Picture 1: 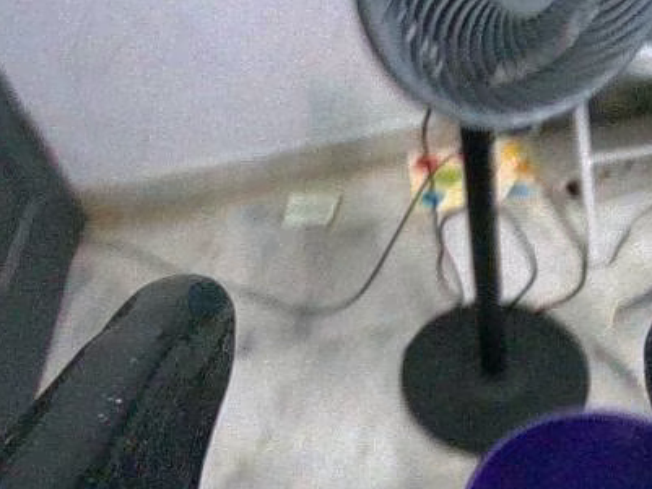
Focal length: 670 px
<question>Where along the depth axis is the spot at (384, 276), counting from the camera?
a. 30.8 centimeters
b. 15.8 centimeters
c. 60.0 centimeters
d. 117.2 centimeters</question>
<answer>d</answer>
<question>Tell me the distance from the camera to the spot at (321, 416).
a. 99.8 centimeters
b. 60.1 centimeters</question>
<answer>a</answer>
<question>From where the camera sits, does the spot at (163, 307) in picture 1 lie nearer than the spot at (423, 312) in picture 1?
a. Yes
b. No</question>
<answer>a</answer>
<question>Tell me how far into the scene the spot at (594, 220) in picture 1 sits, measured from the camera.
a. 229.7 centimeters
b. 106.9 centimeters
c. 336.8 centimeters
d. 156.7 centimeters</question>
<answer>b</answer>
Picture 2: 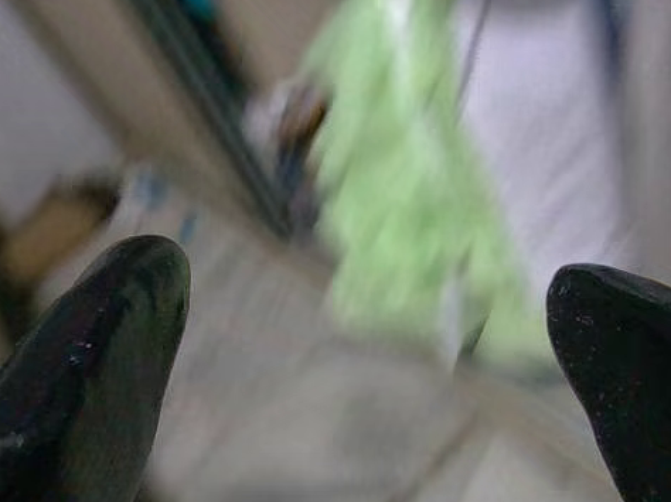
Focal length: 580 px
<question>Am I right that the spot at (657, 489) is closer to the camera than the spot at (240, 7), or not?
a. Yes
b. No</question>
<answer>a</answer>
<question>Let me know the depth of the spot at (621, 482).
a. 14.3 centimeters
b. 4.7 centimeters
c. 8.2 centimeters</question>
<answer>c</answer>
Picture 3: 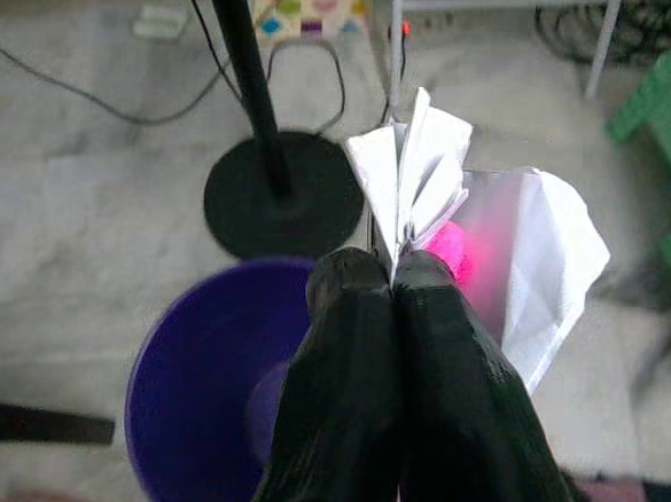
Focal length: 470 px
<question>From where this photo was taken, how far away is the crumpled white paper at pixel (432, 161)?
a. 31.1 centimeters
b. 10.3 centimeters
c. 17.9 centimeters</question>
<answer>b</answer>
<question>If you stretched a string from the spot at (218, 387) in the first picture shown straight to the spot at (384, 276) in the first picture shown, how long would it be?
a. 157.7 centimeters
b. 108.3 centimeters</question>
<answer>b</answer>
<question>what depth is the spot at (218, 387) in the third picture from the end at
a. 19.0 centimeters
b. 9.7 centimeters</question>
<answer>b</answer>
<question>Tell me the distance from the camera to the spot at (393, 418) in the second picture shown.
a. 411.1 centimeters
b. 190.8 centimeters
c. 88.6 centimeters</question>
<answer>c</answer>
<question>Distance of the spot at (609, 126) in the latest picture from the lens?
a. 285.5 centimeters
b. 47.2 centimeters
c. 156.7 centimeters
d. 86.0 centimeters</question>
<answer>d</answer>
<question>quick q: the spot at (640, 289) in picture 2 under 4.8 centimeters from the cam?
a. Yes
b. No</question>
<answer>b</answer>
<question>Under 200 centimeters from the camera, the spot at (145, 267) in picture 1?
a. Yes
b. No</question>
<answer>a</answer>
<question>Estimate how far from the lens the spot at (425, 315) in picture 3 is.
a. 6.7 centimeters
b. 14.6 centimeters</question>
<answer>a</answer>
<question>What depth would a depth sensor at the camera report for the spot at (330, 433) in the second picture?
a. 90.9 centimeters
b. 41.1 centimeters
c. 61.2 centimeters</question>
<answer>a</answer>
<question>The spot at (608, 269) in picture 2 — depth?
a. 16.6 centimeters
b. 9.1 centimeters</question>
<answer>b</answer>
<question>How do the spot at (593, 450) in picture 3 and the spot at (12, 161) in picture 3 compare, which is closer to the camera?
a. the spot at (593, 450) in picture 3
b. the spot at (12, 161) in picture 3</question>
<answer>a</answer>
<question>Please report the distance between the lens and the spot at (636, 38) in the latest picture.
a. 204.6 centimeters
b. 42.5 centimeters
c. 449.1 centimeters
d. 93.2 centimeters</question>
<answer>d</answer>
